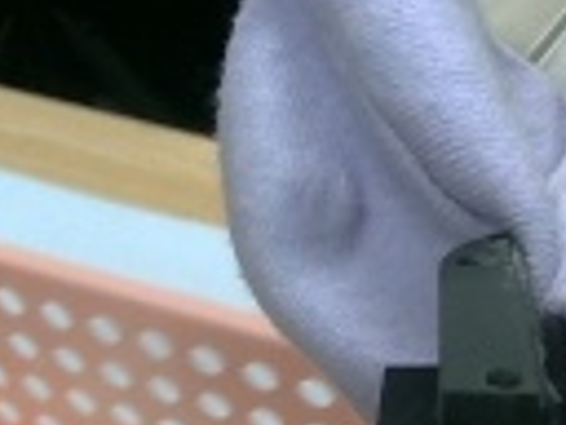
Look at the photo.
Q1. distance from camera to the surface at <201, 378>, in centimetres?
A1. 24.8 cm.

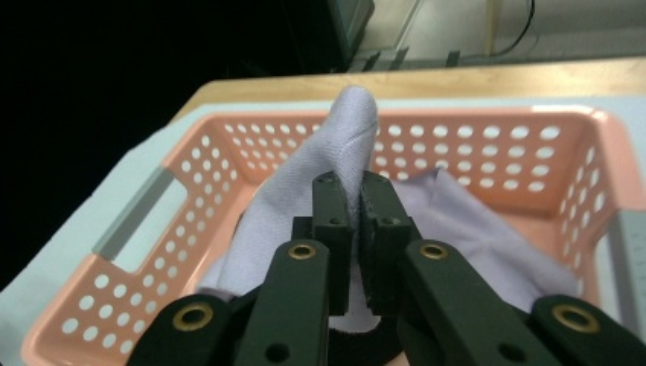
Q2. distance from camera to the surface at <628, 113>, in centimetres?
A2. 25.7 cm.

